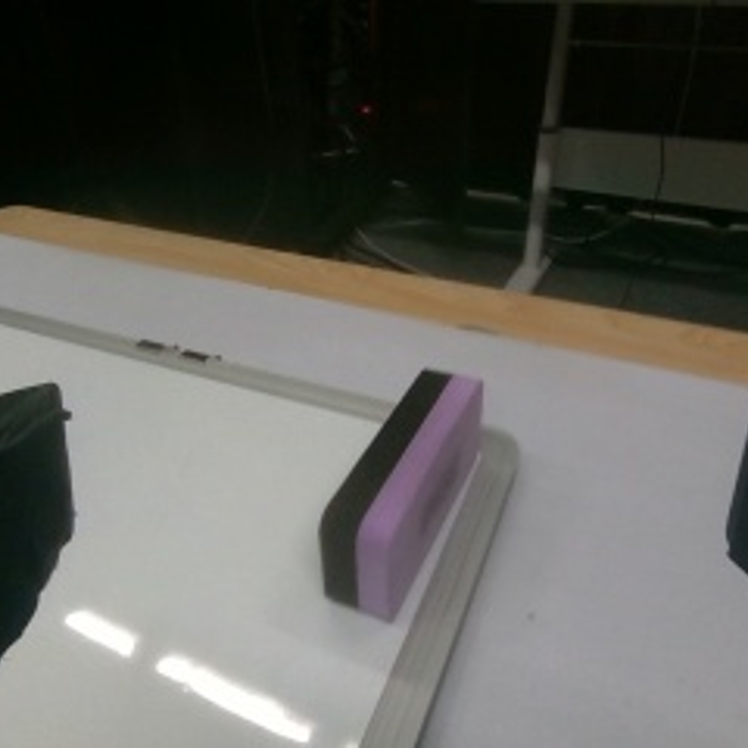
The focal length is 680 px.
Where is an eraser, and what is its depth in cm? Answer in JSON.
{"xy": [403, 487], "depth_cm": 25.0}
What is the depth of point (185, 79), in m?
1.649
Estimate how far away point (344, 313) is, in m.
0.477
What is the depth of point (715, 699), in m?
0.240
